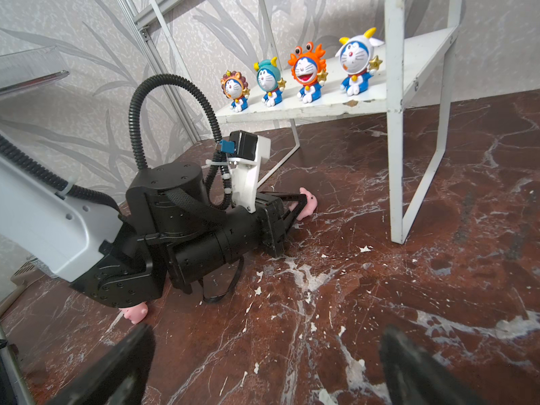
Q1. Which side of the fingers is the orange crab figurine seen at 306,62 on, and how far over (inches)?
A1. Right by 1.8 inches

Q2. Check the distance from my fingertips to the pink pig seen at 311,206. (in inches)
A2. About 11.2 inches

Q3. How far forward, along the gripper's axis, is the orange crab figurine seen at 306,62 from the tips of the jaws (inches)?
A3. About 8.0 inches

